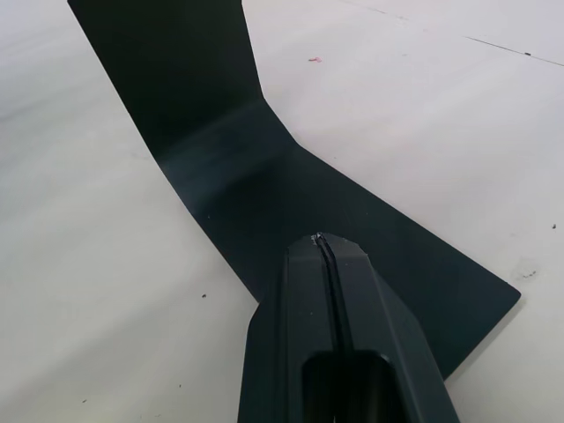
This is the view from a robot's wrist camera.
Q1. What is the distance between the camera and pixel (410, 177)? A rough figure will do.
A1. Maybe 13 centimeters.

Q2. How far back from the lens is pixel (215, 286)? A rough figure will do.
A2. Maybe 11 centimeters.

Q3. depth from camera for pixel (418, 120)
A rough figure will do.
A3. It's roughly 15 centimeters from the lens.

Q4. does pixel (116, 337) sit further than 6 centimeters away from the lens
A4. Yes

